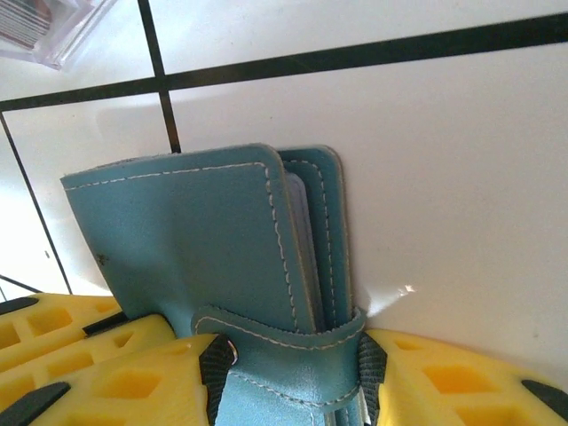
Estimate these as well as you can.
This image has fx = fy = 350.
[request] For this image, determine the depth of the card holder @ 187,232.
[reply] 87 millimeters
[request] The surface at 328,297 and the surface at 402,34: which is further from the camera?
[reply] the surface at 328,297
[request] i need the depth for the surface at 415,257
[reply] 76 millimeters
